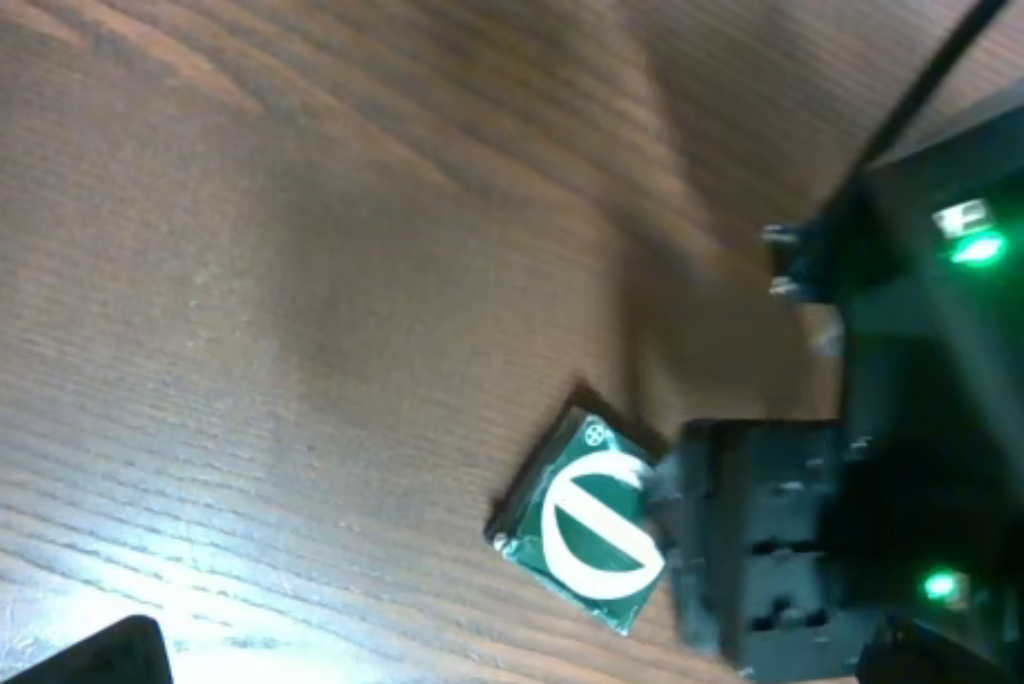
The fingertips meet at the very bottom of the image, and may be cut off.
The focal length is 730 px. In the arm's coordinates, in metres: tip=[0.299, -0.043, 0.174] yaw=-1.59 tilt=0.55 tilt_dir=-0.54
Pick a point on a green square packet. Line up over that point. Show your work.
Green square packet: at (570, 522)
Spot straight below the gripper: (363, 501)
Offset right in the image: about 0.074 m
Offset up in the image: about -0.008 m
Image right, in the arm's axes = (cos(yaw), sin(yaw)) = (cos(-1.59), sin(-1.59)) = (-0.019, -1.000)
Image up, in the arm's axes = (-sin(yaw), cos(yaw)) = (1.000, -0.019)
Move = offset right * image right + offset up * image up = 0.074 * (-0.019, -1.000) + (-0.008) * (1.000, -0.019) = (-0.009, -0.074) m
New position = tip + move = (0.299, -0.043) + (-0.009, -0.074) = (0.290, -0.117) m
Distance to move = sqrt((-0.009)^2 + (-0.074)^2) = 0.075 m
Lined up before moving (within 0.02 m)? 0.075 >= 0.02, so no
